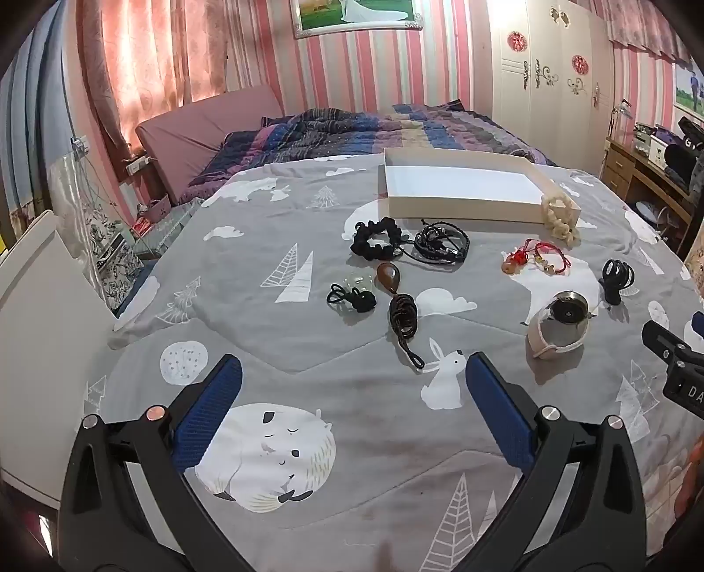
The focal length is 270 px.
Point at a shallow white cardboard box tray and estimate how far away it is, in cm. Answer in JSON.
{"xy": [429, 183], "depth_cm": 45.0}
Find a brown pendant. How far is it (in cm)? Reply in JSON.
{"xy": [387, 273], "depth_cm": 28.3}
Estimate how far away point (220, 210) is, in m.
0.453
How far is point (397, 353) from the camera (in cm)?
22.1
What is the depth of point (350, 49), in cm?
208.4
